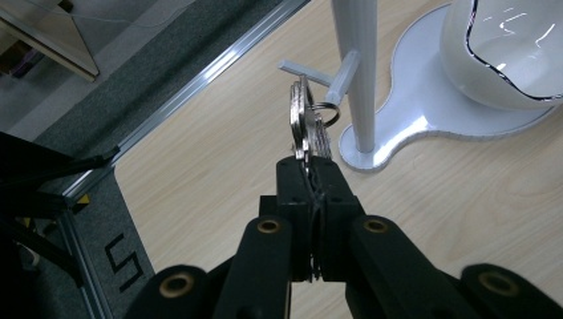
Between the short peg at x=343, y=75 and the metal floor rail at x=202, y=76, the one more in the foreground is the short peg.
Looking at the spot at x=526, y=21 and the spot at x=209, y=69, the camera sits closer to the spot at x=526, y=21.
Seen from the camera, the spot at x=201, y=181 lies at a depth of 0.4 m.
